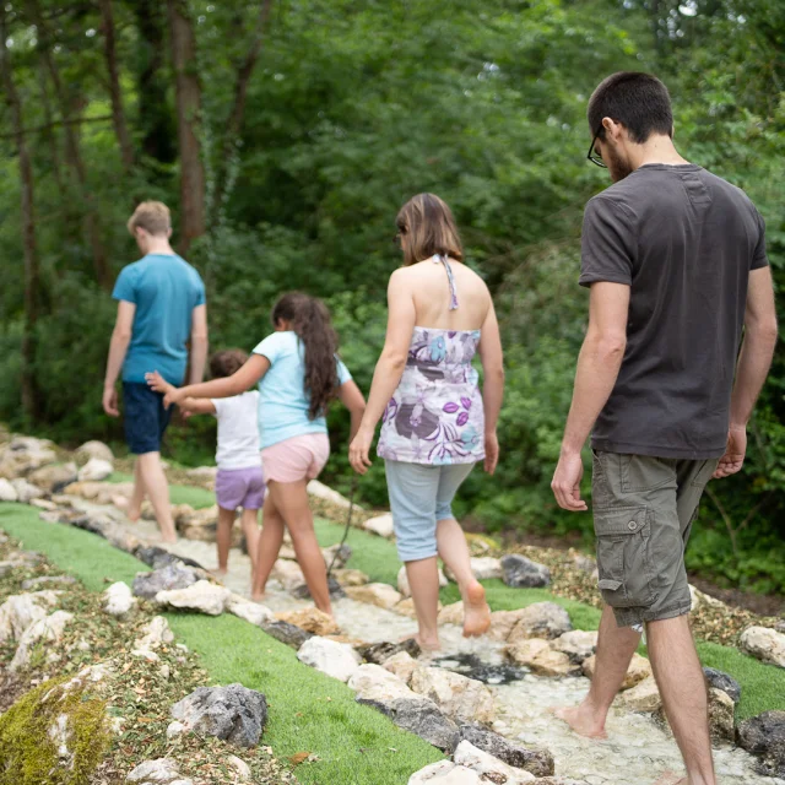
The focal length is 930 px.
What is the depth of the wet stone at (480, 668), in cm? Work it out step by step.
Edge pixels: (438, 658), (521, 679)
Actual span ≈ 35.9 cm
Span in pixels = √((521 − 438)² + (679 − 658)²) = 86 px
Depth = focal length × actual span ÷ span in pixels = 930 × 35.9 ÷ 86 = 388.2 cm
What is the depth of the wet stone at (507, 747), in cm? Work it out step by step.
Edge pixels: (459, 732), (554, 767)
Actual span ≈ 30.8 cm
Span in pixels = √((554 − 459)² + (767 − 732)²) = 101 px
Depth = focal length × actual span ÷ span in pixels = 930 × 30.8 ÷ 101 = 283.6 cm
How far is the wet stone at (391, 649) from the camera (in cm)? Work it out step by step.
Edge pixels: (360, 655), (419, 647)
Actual span ≈ 25.3 cm
Span in pixels = √((419 − 360)² + (655 − 647)²) = 60 px
Depth = focal length × actual span ÷ span in pixels = 930 × 25.3 ÷ 60 = 392.1 cm
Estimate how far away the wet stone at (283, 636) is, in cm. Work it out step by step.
Edge pixels: (266, 622), (304, 642)
Actual span ≈ 18.2 cm
Span in pixels = √((304 − 266)² + (642 − 622)²) = 43 px
Depth = focal length × actual span ÷ span in pixels = 930 × 18.2 ÷ 43 = 393.6 cm
